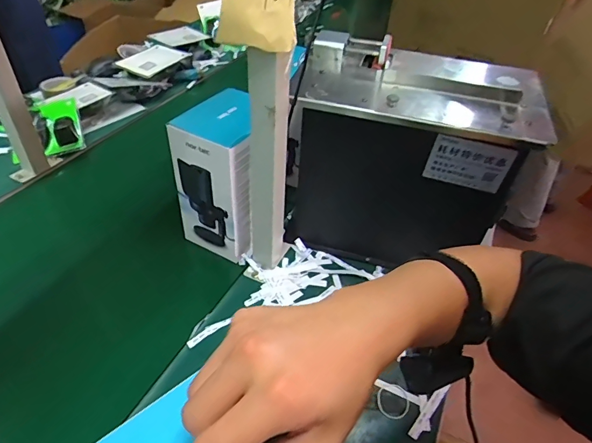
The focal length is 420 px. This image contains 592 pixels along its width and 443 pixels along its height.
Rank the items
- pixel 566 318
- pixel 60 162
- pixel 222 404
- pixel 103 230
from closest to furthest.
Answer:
pixel 222 404, pixel 566 318, pixel 60 162, pixel 103 230

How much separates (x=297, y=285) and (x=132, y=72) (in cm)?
86.3

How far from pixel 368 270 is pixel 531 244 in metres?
1.812

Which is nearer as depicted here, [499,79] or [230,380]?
[230,380]

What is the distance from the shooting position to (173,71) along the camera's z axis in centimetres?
120.3

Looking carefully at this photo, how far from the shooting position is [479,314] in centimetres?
36.1

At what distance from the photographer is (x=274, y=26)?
43.5 cm

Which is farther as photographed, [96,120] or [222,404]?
[96,120]

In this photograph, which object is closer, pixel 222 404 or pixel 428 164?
pixel 222 404

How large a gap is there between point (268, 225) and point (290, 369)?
0.443 meters

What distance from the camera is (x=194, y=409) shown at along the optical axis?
232 mm

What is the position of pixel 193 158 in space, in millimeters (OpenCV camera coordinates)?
(-150, -93, 619)

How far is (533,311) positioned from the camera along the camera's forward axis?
1.132ft

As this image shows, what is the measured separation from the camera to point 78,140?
0.937m

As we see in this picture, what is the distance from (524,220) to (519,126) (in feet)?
5.795

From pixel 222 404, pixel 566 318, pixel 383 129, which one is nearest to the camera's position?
pixel 222 404

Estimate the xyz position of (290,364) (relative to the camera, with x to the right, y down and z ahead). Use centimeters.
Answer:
(-0.3, 7.6, 22.5)

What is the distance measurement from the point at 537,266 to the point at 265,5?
35.1 centimetres

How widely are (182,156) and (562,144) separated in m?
0.771

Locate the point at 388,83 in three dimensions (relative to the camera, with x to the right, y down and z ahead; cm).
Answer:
(12.9, -19.1, 58.5)

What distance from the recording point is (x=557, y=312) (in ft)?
1.101

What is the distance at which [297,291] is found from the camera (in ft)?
2.231

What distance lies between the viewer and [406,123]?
535 millimetres
